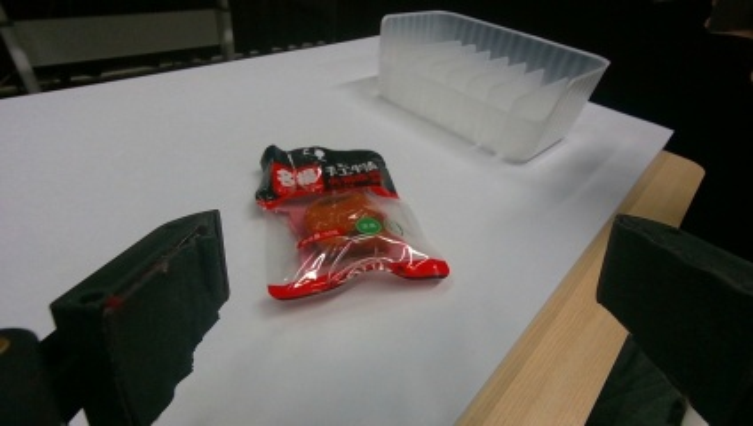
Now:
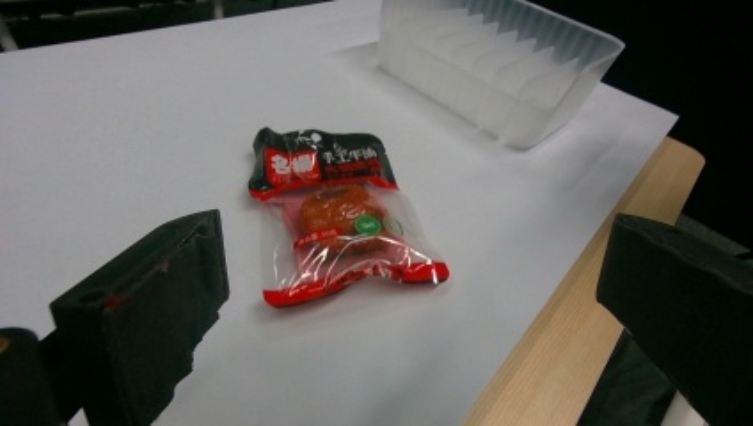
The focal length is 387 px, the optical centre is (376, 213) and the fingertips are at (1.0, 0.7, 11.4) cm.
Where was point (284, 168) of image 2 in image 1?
[289, 181]
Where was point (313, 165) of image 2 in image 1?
[317, 178]
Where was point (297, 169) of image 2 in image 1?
[301, 181]
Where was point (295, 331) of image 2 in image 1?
[300, 325]
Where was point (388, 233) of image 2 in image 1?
[388, 233]
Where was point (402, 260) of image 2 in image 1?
[402, 257]
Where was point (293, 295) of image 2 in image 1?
[297, 289]
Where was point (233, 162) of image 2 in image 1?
[242, 178]
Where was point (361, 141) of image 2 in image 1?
[362, 156]
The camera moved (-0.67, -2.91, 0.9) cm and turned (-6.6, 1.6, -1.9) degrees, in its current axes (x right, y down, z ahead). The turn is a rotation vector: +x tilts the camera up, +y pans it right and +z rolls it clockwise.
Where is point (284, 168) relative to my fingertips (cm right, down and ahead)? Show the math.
Same point in image 1: (289, 181)
Lens distortion: small
Without the rotation = (289, 181) rotated by (6.6, -1.6, 1.9) degrees = (278, 132)
Disparity in y = 132 - 168 = -36 px
Pixels from centre = 132 - 213 = -81 px
Depth = (focal length * move down - pixels from centre * move ahead) / disparity = (387 * (-2.91) - (-81) * 0.9) / (-36) = (-1126.17 - (-72.9)) / (-36) = -1053.27 / (-36) = 29.3 cm
Right of the camera = (x - centre x) * depth / focal length = (284 - 376) * 29.3 / 387 = -7.0 cm
Down from the camera = (y - centre y) * depth / focal length = (168 - 213) * 29.3 / 387 = -3.4 cm
Offset = (right, down, depth) - fingertips = (-7.0, -3.4, 29.3) - (1.0, 0.7, 11.4) = (-8.0, -4.1, 17.9) cm
Between the fingers? no
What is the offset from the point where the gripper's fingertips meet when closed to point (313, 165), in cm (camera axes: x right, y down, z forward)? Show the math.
Same point in image 1: (317, 178)
Lens distortion: small
Without the rotation = (317, 178) rotated by (6.6, -1.6, 1.9) degrees = (307, 130)
Disparity in y = 130 - 165 = -35 px
Pixels from centre = 130 - 213 = -83 px
Depth = (focal length * move down - pixels from centre * move ahead) / disparity = (387 * (-2.91) - (-83) * 0.9) / (-35) = (-1126.17 - (-74.7)) / (-35) = -1051.47 / (-35) = 30.0 cm
Right of the camera = (x - centre x) * depth / focal length = (313 - 376) * 30.0 / 387 = -4.9 cm
Down from the camera = (y - centre y) * depth / focal length = (165 - 213) * 30.0 / 387 = -3.7 cm
Offset = (right, down, depth) - fingertips = (-4.9, -3.7, 30.0) - (1.0, 0.7, 11.4) = (-5.9, -4.4, 18.6) cm
Between the fingers? no
